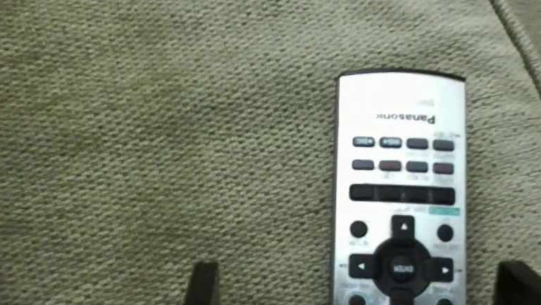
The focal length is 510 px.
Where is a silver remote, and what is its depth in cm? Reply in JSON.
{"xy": [397, 256], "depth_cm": 18.8}
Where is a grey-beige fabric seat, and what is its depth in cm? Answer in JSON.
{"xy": [96, 90], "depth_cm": 22.0}
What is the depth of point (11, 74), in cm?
22.0
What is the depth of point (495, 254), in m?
0.212
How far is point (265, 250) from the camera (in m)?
0.208
